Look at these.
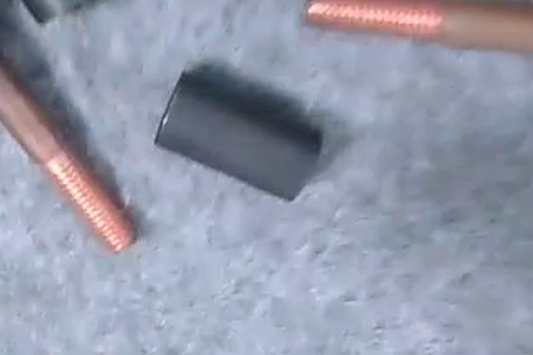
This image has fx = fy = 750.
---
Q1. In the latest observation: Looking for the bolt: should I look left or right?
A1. Left

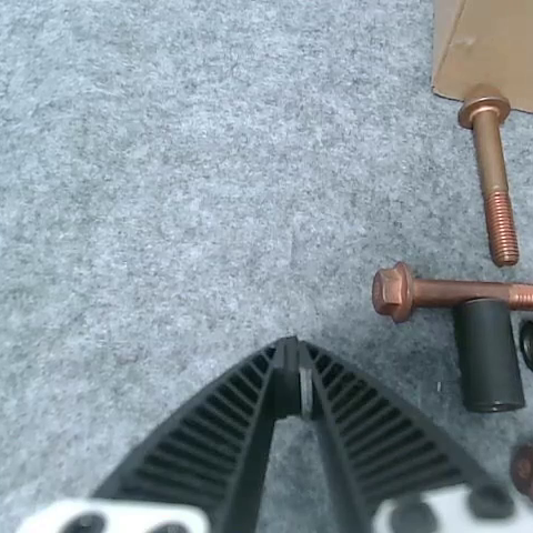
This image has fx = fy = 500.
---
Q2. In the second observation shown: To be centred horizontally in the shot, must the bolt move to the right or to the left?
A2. Left

